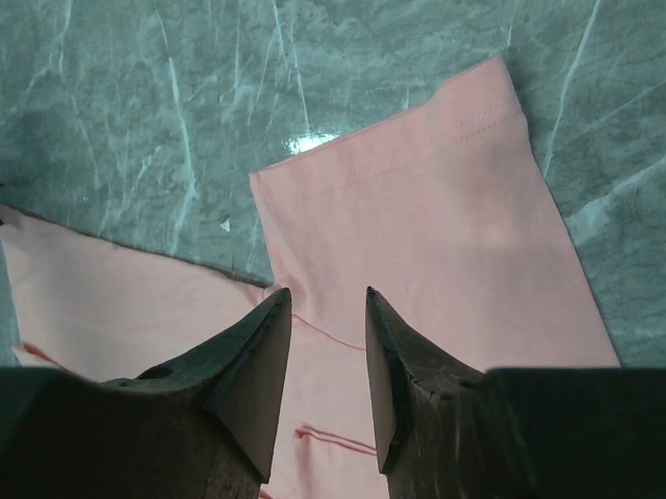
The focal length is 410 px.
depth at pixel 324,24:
0.233 m.
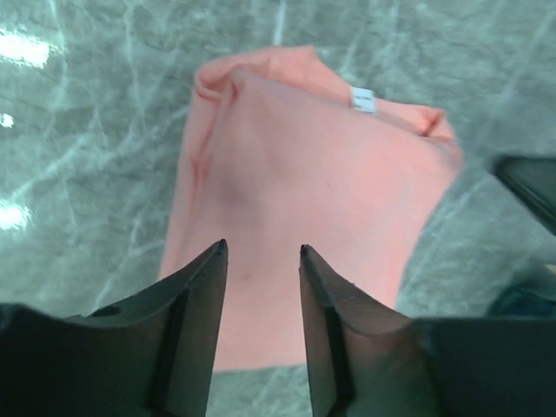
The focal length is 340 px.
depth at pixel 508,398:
0.029 m.
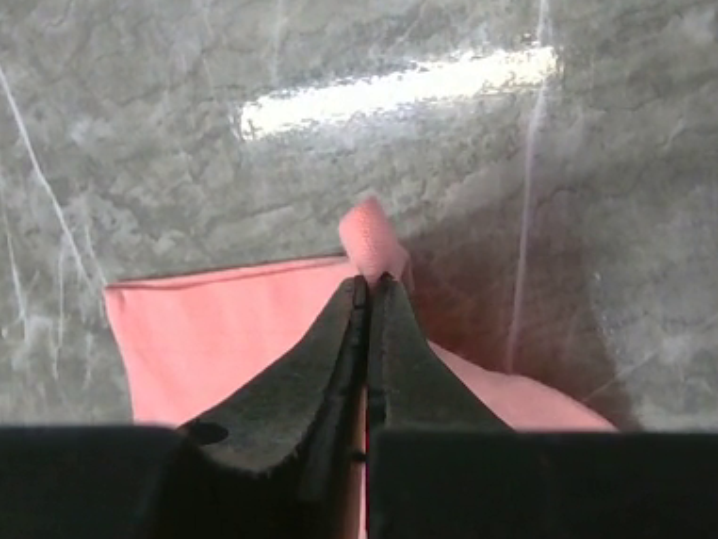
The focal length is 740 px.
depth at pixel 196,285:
0.251 m.
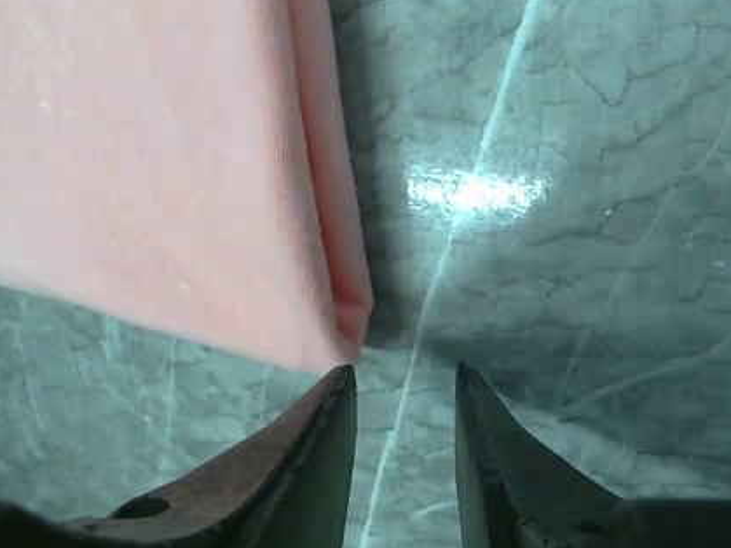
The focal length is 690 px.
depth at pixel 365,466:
0.187 m.
